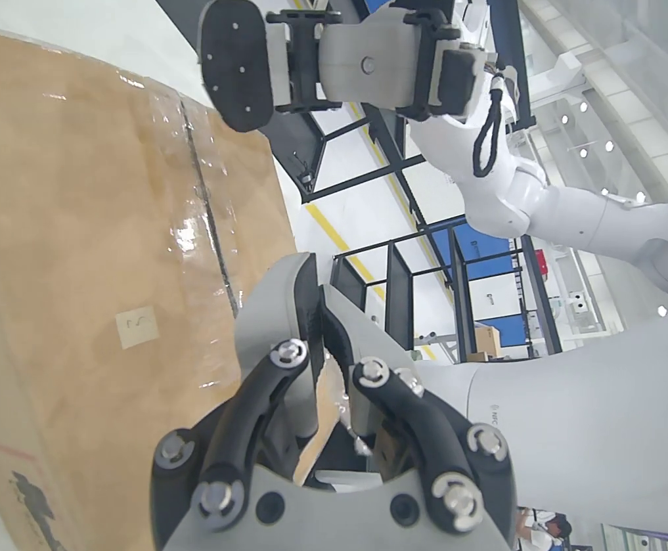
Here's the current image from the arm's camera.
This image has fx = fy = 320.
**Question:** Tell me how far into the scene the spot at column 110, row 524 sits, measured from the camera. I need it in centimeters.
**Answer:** 12.9

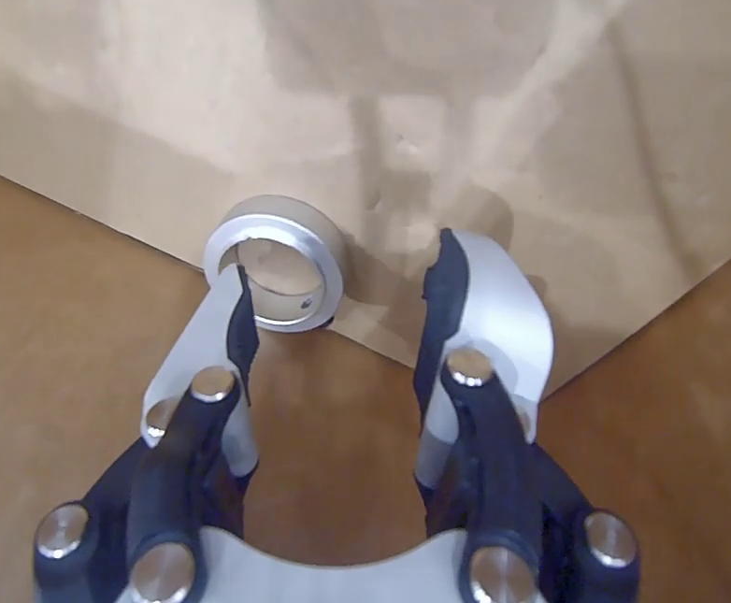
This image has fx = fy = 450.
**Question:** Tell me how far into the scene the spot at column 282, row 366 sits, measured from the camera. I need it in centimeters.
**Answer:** 15.7

